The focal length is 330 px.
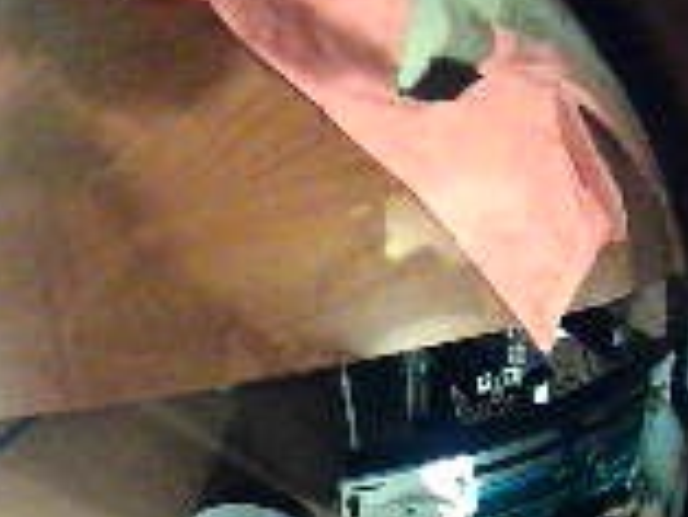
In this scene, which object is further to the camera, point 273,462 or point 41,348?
point 273,462

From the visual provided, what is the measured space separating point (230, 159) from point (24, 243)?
0.552ft

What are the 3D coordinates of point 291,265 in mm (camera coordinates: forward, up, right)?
(207, -4, -30)

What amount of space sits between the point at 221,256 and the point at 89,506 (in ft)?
5.576

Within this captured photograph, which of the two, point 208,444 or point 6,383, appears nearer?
point 6,383

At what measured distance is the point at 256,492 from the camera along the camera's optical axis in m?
1.017

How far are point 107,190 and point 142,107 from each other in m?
0.060

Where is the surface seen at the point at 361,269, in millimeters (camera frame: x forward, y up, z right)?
(214, -6, 10)

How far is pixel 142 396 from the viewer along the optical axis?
199 millimetres

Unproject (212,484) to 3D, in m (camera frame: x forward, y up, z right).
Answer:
(0.992, -0.827, -0.394)

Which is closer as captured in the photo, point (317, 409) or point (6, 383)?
point (6, 383)

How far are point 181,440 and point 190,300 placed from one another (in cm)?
105.6

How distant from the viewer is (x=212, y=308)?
0.662ft

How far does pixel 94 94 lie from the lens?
0.178 m

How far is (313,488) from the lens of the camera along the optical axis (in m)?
1.040

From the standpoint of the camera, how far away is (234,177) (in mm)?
198

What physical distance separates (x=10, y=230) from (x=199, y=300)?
0.165m

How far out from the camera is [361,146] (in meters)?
0.209

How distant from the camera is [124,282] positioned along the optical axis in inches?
7.48

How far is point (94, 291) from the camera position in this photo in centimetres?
18.6

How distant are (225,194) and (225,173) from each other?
13 millimetres
